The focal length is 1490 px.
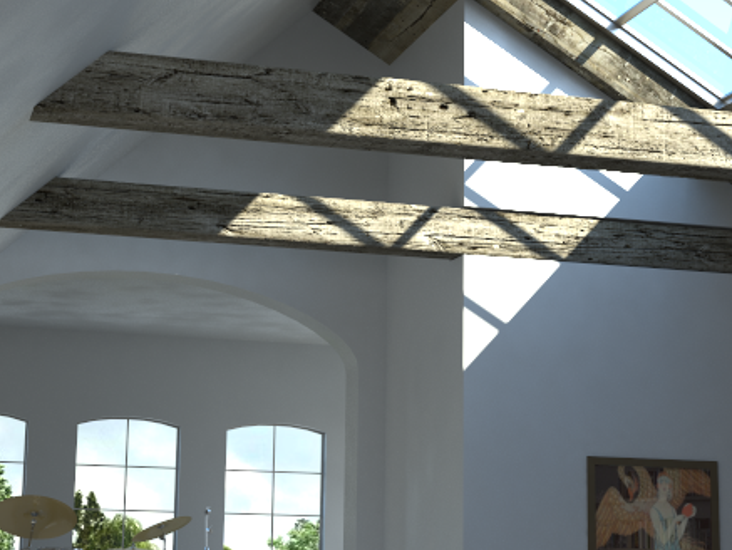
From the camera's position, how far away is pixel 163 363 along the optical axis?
13.6 metres

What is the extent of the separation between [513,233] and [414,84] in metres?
2.33

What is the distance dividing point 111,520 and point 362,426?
5.34 m

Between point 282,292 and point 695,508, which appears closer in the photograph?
point 695,508

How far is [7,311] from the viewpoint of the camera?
40.2 feet

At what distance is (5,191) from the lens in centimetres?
639

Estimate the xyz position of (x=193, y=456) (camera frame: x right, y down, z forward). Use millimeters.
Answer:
(-1584, 1667, 13540)

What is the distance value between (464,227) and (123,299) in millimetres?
4566

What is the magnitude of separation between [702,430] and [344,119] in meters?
3.35

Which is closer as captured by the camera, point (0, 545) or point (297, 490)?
point (0, 545)

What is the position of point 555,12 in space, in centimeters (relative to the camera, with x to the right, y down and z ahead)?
(99, -138, 794)

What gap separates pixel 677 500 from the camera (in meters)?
7.79

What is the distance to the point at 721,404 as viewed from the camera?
7960 millimetres

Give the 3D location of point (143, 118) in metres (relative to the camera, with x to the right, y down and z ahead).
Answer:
(-0.80, -0.56, 5.27)

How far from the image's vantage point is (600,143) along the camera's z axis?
227 inches

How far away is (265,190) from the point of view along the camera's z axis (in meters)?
8.75

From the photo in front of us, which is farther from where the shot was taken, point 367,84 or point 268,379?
point 268,379

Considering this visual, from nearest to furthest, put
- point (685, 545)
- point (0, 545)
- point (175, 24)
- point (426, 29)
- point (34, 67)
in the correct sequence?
point (34, 67) → point (175, 24) → point (685, 545) → point (426, 29) → point (0, 545)

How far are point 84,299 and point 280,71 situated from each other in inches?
256

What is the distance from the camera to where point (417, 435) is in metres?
8.17

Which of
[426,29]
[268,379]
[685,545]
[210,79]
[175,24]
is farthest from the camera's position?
[268,379]

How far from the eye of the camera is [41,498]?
10456 millimetres

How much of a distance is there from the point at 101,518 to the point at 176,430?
3.48 feet
